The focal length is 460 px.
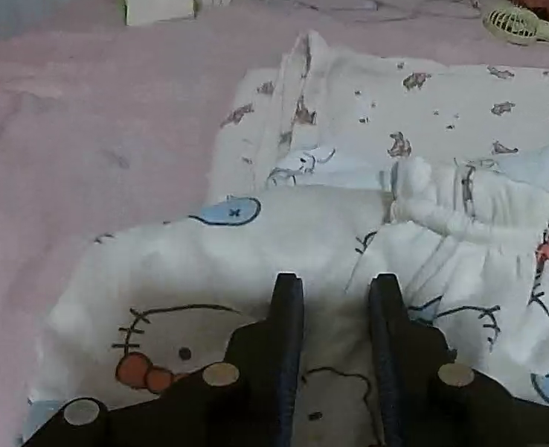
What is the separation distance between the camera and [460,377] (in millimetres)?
75

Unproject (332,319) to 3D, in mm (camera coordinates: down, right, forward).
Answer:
(24, 14, 112)

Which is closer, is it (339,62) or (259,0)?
(339,62)

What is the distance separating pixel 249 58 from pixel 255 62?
13 mm

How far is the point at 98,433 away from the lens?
0.07m

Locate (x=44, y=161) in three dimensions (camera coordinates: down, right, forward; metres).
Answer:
(-0.039, -0.165, 0.294)

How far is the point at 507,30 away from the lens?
1.819ft

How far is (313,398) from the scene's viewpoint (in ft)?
0.32

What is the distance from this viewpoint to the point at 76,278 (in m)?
0.11

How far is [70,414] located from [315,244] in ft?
0.25

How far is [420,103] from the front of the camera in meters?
0.29

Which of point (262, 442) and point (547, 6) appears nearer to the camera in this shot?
point (262, 442)

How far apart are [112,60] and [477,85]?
36.4 cm

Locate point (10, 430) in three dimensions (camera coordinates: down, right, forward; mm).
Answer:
(85, -107, 147)

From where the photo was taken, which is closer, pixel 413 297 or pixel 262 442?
pixel 262 442

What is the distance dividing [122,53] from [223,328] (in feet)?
1.46

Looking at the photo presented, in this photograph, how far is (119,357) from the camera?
9.8 centimetres

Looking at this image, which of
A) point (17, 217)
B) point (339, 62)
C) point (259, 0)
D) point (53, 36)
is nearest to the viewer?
point (17, 217)

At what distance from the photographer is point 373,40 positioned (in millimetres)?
510

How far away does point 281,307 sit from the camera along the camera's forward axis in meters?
0.10

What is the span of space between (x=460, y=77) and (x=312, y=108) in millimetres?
122

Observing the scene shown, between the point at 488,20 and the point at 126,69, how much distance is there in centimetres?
51.6

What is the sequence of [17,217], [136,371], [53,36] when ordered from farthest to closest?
[53,36] > [17,217] > [136,371]
